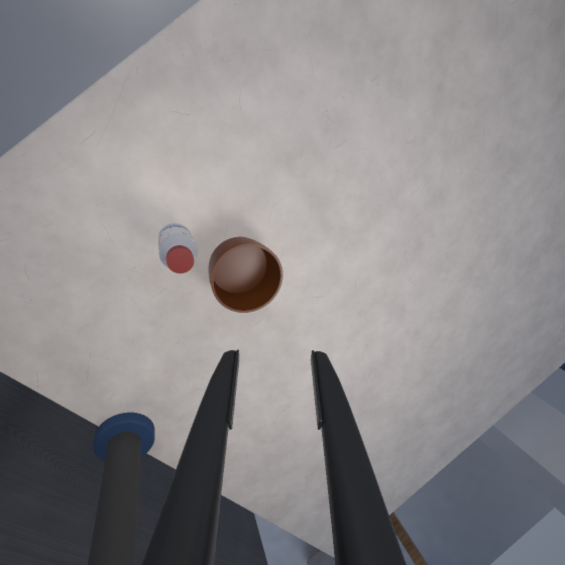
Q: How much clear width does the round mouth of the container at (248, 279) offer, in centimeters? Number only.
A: 9.5
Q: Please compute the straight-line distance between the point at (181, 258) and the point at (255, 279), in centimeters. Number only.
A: 16.4
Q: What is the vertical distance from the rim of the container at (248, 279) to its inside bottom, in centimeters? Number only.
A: 5.3
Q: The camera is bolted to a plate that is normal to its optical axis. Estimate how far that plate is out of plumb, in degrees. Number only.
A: 60
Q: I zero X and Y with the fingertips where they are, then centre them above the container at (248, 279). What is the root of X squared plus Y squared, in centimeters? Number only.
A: 11.0
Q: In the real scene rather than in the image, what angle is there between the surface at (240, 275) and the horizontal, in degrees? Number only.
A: 0
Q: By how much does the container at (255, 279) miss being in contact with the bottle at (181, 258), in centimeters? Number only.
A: 2.7
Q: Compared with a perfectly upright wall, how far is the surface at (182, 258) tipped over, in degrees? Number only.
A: 90
